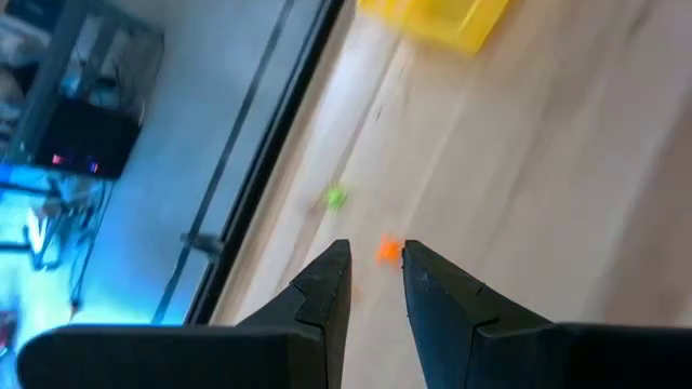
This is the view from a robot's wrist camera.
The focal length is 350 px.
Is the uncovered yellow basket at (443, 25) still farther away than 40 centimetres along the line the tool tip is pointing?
no

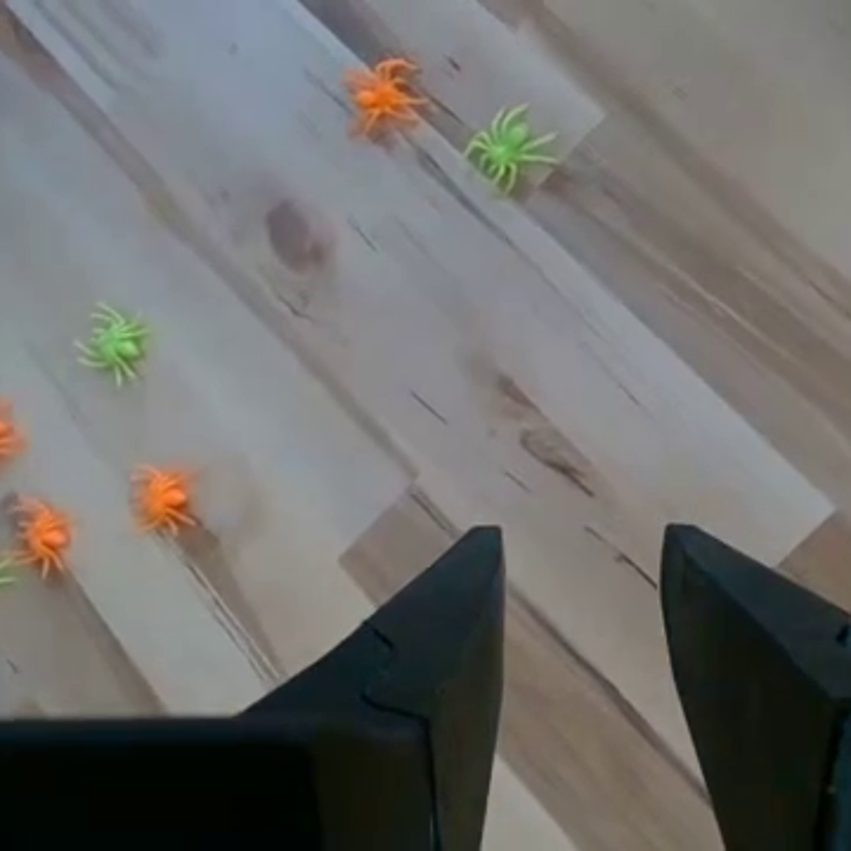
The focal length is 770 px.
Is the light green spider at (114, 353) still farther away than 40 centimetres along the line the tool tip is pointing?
no

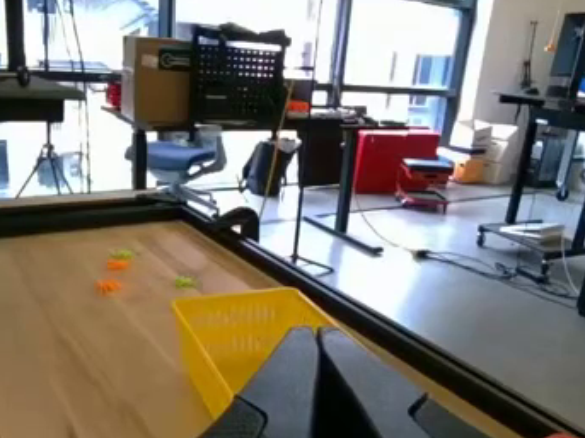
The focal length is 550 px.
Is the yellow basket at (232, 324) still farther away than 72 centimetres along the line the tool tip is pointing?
no

